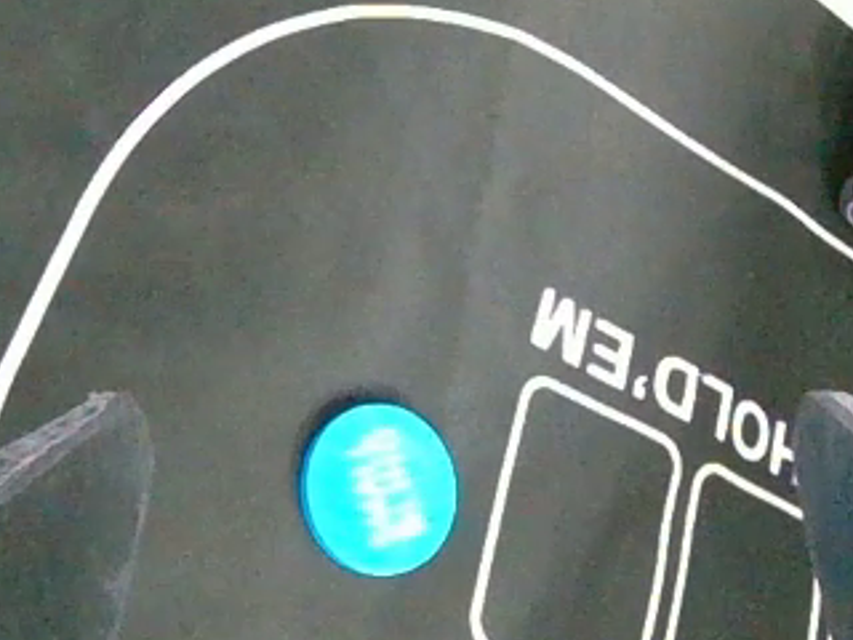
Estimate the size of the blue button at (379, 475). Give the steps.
Real size ≈ 5.0 cm
Edge pixels: (379, 404), (379, 574)
Apparent size = 574 - 404 = 170 px
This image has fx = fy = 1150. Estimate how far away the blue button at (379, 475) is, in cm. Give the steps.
Depth = focal length * real size / apparent size = 1150 * 5.0 / 170 = 33.8 cm
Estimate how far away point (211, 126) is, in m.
0.34
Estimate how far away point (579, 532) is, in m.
0.38
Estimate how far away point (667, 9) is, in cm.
48.0
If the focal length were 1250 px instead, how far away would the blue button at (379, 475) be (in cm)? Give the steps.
Depth = focal length * real size / apparent size = 1250 * 5.0 / 170 = 36.8 cm
